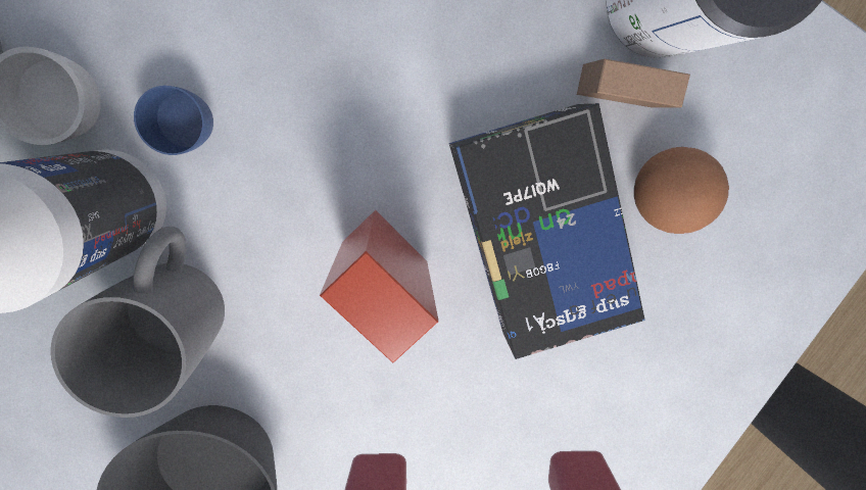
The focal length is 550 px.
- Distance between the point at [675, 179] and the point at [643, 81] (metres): 0.062
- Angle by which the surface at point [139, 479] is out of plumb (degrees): 16
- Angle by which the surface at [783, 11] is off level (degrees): 0
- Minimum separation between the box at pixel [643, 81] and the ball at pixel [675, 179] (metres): 0.026
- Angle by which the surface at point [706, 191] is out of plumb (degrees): 82
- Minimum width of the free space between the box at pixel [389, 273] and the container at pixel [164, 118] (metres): 0.108
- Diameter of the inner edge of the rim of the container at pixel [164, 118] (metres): 0.039
